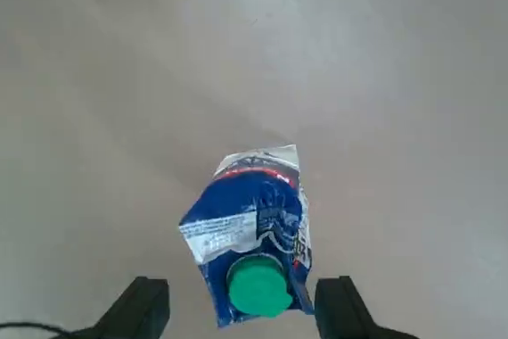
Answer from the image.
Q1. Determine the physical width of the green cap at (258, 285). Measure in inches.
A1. 1.1 in

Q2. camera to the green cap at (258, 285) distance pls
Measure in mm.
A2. 171 mm

